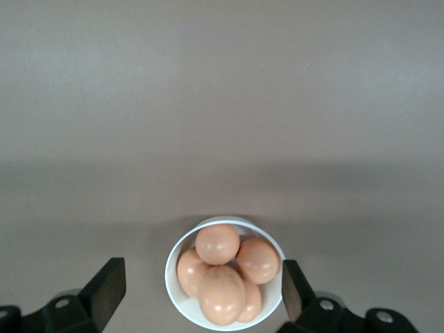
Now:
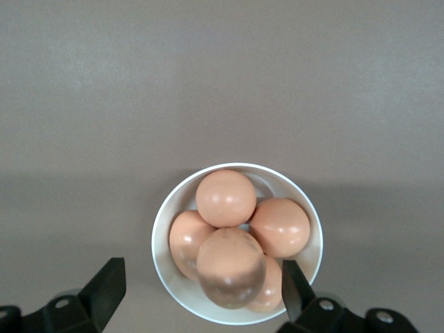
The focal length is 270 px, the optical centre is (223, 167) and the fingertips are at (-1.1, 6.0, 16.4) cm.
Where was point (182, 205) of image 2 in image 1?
[186, 245]
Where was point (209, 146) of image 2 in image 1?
[204, 198]
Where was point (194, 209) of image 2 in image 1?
[194, 247]
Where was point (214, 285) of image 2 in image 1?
[209, 308]
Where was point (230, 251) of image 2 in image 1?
[219, 286]
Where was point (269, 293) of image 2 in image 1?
[250, 309]
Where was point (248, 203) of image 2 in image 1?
[233, 247]
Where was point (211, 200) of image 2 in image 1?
[206, 247]
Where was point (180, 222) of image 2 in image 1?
[185, 258]
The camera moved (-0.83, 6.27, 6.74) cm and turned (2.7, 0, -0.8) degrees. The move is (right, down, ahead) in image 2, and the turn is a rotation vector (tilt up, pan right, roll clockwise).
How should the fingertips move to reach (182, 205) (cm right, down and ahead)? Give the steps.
Same point in image 1: (186, 245)
Lens distortion: small
Corrected for the turn = (186, 245) rotated by (-2.7, 0, 0.8) degrees = (184, 258)
Disparity in y = 258 − 205 = 53 px
Pixels from centre = 258 − 167 = 91 px
Depth = (focal length × move down − pixels from centre × move ahead) / disparity = (270 × 6.27 − 91 × 6.74) / 53 = (1692.9 − 613.34) / 53 = 1079.56 / 53 = 20.4 cm
Right of the camera = (x − centre x) × depth / focal length = (182 − 223) × 20.4 / 270 = -3.1 cm
Down from the camera = (y − centre y) × depth / focal length = (205 − 167) × 20.4 / 270 = 2.9 cm
From the fingertips = (right, down, depth) − fingertips = (-3.1, 2.9, 20.4) − (-1.1, 6.0, 16.4) = (-2.0, -3.1, 4.0) cm
Between the fingers? no
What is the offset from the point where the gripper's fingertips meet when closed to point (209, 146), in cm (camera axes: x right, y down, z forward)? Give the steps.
Same point in image 1: (204, 198)
Lens distortion: small
Corrected for the turn = (204, 198) rotated by (-2.7, 0, 0.8) degrees = (203, 211)
Disparity in y = 211 − 146 = 65 px
Pixels from centre = 211 − 167 = 44 px
Depth = (focal length × move down − pixels from centre × move ahead) / disparity = (270 × 6.27 − 44 × 6.74) / 65 = (1692.9 − 296.56) / 65 = 1396.34 / 65 = 21.5 cm
Right of the camera = (x − centre x) × depth / focal length = (209 − 223) × 21.5 / 270 = -1.1 cm
Down from the camera = (y − centre y) × depth / focal length = (146 − 167) × 21.5 / 270 = -1.7 cm
From the fingertips = (right, down, depth) − fingertips = (-1.1, -1.7, 21.5) − (-1.1, 6.0, 16.4) = (0.0, -7.7, 5.1) cm
Between the fingers? no
